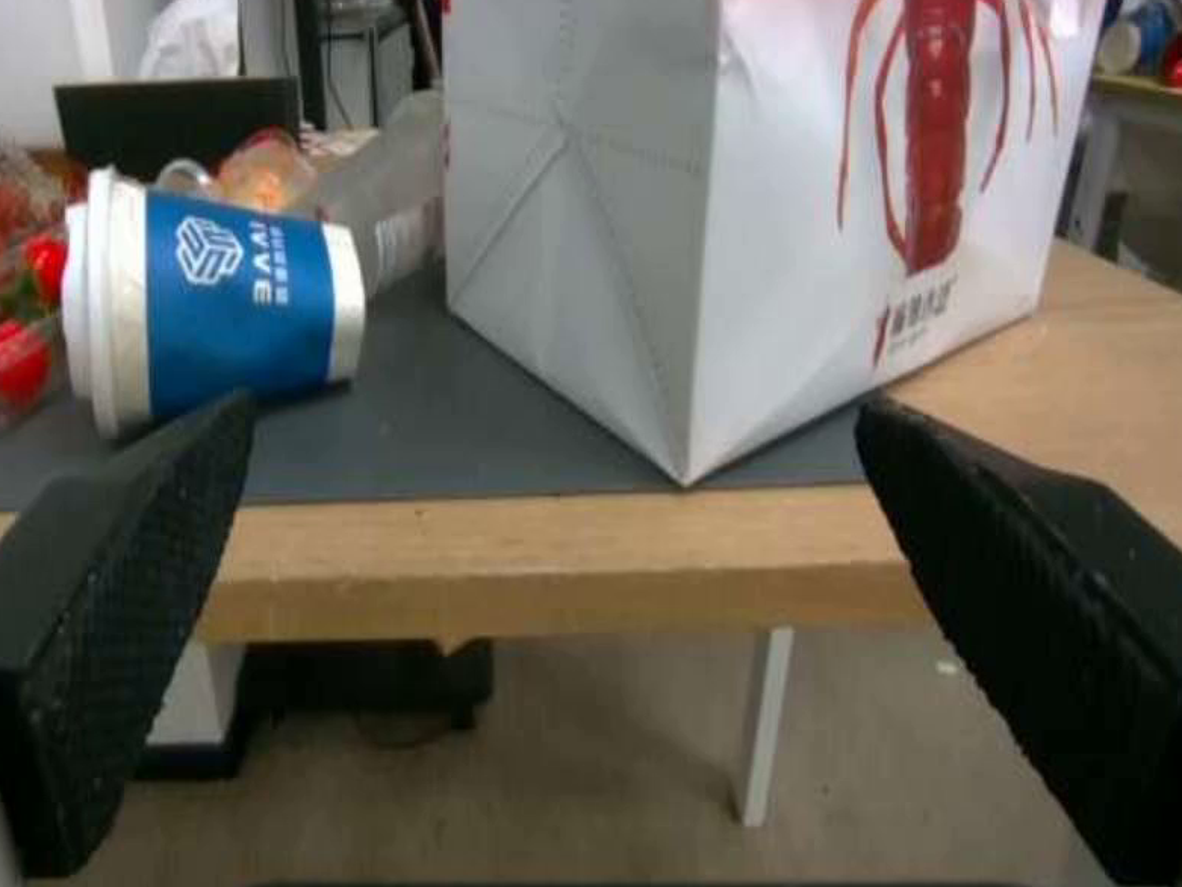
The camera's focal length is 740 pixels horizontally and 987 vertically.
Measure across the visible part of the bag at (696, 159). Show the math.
Physical size ~ 30.3 cm
Edges: (448, 159), (1070, 159)
Apparent size = 1070 - 448 = 622 px
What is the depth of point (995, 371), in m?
0.324
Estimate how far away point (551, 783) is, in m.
1.087
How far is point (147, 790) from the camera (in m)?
1.087
